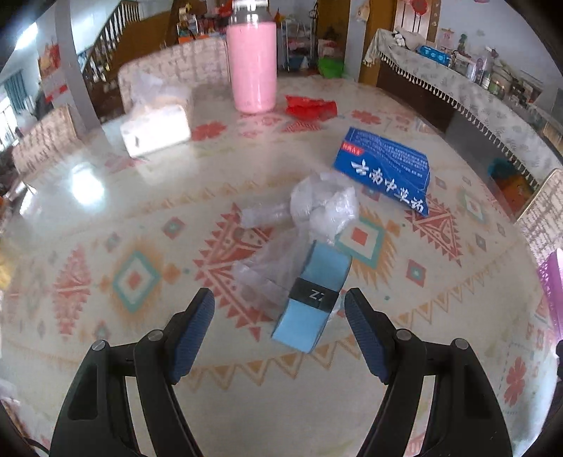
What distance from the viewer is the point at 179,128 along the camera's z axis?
0.232m

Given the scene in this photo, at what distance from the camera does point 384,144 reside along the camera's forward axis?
0.637ft

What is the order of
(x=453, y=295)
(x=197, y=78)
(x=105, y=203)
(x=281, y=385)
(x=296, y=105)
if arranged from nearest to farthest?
(x=281, y=385)
(x=453, y=295)
(x=105, y=203)
(x=296, y=105)
(x=197, y=78)

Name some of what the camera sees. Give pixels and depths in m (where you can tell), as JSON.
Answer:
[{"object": "black band", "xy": [312, 299]}, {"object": "red wrapper", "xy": [309, 105], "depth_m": 0.274}, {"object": "white tissue box", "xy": [155, 130], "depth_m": 0.220}, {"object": "patterned tablecloth", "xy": [140, 225], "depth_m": 0.175}, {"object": "blue printed packet", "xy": [386, 169], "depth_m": 0.179}, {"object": "pink bottle", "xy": [251, 67], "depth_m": 0.226}]

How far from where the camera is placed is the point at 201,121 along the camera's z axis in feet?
0.939

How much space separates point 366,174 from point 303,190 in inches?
3.17

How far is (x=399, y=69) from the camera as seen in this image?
90.2cm

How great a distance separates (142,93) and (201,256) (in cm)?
23.3

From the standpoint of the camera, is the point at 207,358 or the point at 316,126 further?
the point at 316,126

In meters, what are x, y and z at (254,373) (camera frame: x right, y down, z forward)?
(-0.016, 0.085, 0.111)

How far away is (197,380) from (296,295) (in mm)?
86

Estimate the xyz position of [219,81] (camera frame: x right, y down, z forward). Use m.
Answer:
(-0.211, -0.529, 0.592)

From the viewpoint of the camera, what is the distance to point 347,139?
186mm

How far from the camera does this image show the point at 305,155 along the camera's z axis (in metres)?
0.228

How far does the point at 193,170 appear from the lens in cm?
21.7

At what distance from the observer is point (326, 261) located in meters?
0.118

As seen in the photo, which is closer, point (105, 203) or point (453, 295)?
point (453, 295)

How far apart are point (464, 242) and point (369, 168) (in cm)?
12.8
